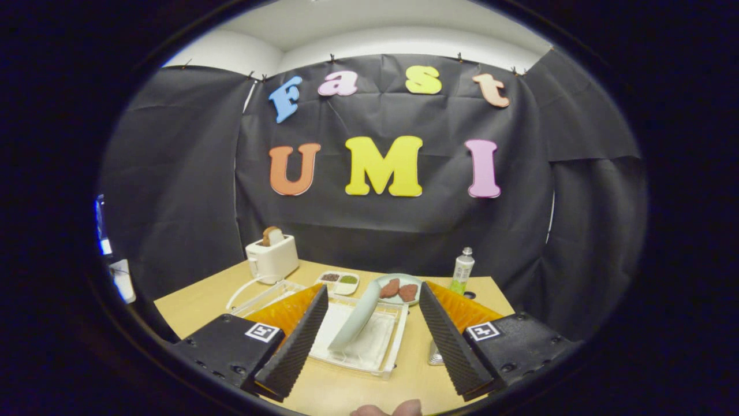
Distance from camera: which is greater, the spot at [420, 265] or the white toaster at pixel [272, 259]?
The spot at [420, 265] is more distant.
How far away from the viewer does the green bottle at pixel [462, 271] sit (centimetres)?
It's roughly 49.7 cm from the lens.
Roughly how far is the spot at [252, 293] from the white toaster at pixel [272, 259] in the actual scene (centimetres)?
Estimated: 16.8 cm.
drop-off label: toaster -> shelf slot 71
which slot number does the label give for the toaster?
shelf slot 71
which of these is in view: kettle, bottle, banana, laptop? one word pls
bottle
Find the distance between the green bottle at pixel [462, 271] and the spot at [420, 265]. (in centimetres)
About 34.1 cm, straight-line.
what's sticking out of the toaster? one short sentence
A slice of bread is sticking out of the top of the toaster.
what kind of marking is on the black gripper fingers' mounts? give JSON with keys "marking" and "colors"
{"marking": "square fiducial tag", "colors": ["black", "white"]}
